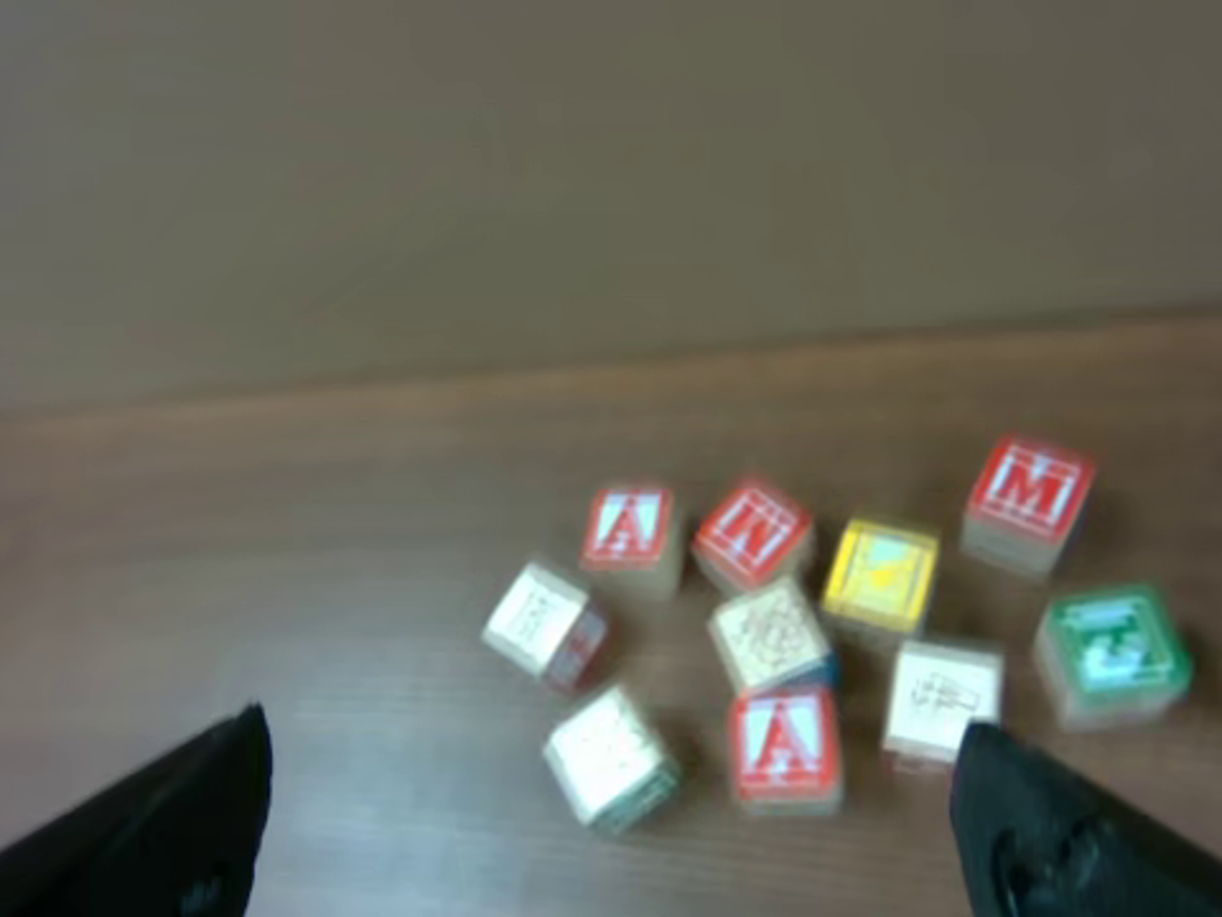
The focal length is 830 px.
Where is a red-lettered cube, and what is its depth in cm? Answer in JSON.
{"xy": [752, 546], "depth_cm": 29.3}
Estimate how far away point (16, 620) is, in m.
0.428
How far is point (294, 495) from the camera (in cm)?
41.6
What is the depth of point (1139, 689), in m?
0.238
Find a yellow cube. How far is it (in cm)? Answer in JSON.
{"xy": [882, 576], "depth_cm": 27.4}
